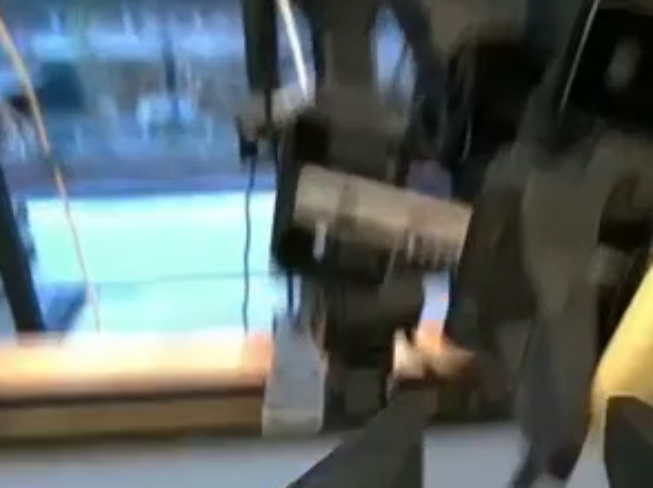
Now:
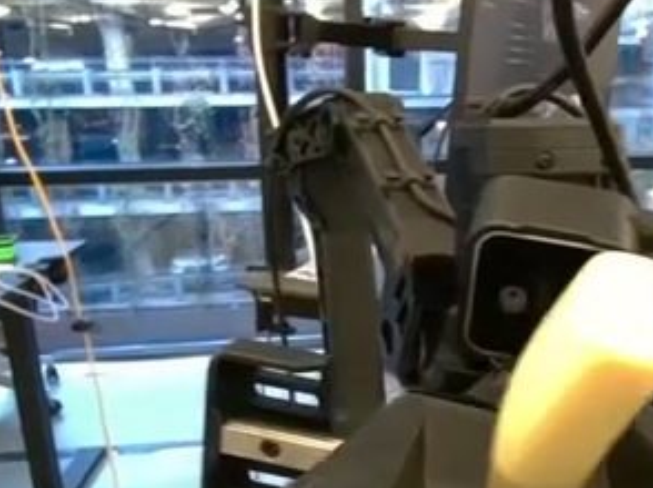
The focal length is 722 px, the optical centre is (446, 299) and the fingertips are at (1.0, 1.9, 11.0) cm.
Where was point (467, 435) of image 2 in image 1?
[572, 201]
